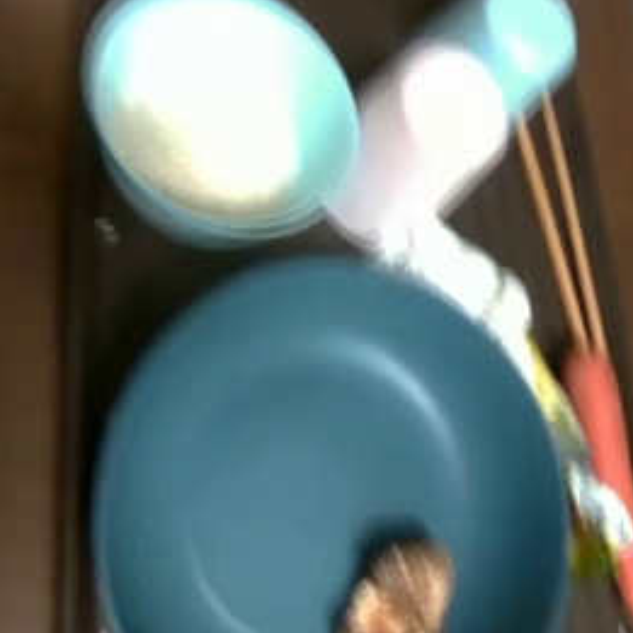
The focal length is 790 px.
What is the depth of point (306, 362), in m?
0.358
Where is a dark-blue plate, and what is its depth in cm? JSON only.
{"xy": [328, 425], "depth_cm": 36.1}
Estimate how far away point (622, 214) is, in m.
0.501
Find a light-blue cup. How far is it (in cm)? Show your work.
Position in the image: (226, 18)
Edge pixels: (99, 144), (339, 67)
Size in pixels = √((339 − 99)² + (144 − 67)²) = 252 px
Physical size ≈ 11.7 cm
Distance from the camera = focal length × physical size ÷ size in pixels = 790 × 11.7 ÷ 252 = 36.7 cm
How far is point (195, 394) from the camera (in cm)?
32.9
